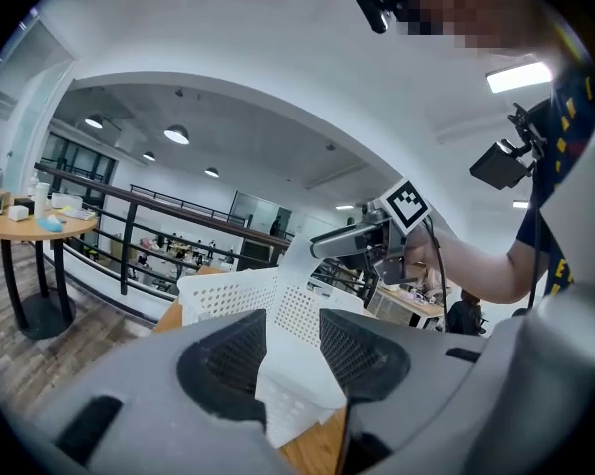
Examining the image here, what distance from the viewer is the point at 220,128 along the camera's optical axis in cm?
314.4

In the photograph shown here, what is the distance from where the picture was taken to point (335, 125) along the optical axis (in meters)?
1.179

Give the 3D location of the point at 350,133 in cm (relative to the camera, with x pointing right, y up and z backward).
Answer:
(51.7, 100.0, -124.2)

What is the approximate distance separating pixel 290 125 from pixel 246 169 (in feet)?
10.021

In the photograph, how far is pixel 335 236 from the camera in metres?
0.214

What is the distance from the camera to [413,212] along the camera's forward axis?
18.5 centimetres

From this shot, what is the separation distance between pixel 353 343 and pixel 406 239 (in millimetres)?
191

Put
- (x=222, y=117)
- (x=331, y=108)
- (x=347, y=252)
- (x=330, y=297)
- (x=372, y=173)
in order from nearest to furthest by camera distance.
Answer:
(x=347, y=252), (x=330, y=297), (x=331, y=108), (x=222, y=117), (x=372, y=173)

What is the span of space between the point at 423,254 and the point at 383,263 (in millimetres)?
74

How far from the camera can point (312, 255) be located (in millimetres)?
224

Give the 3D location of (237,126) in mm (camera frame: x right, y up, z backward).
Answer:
(-1464, 2758, -3061)

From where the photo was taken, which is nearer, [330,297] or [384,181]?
[330,297]

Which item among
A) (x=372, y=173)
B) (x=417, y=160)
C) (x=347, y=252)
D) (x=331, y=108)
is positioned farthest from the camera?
(x=372, y=173)

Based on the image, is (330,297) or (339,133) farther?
(339,133)

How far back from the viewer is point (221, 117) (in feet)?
8.871

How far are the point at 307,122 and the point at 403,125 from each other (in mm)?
1472

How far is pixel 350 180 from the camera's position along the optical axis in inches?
176.95

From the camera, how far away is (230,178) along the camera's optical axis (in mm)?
5214

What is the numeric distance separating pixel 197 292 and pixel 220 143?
506.6 centimetres

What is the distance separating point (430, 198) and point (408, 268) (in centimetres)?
250.1

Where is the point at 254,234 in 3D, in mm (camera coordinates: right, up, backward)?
(-334, 23, -1139)

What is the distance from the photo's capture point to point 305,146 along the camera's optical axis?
11.309 ft
